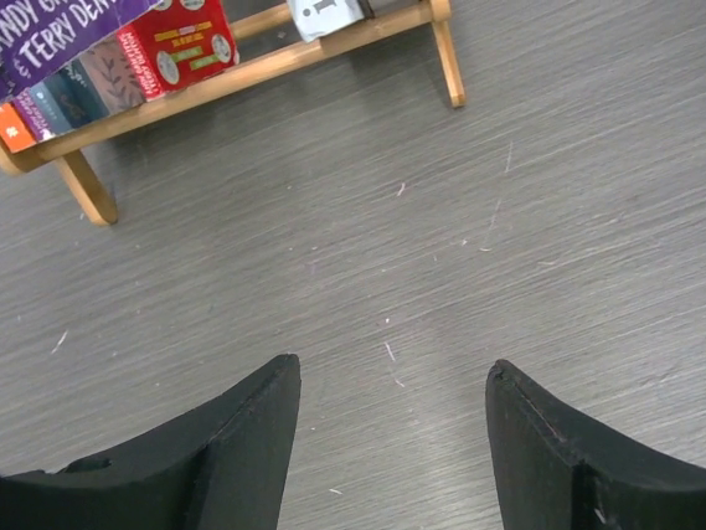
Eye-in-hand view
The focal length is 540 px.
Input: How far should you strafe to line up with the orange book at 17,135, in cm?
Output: Estimate: 28.0 centimeters left.
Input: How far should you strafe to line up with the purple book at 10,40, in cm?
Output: Estimate: 16.3 centimeters left.
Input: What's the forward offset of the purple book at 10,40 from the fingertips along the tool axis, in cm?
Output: That'd be 15.0 centimeters.
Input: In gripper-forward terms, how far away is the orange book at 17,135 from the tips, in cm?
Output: About 26.7 centimeters, forward only.
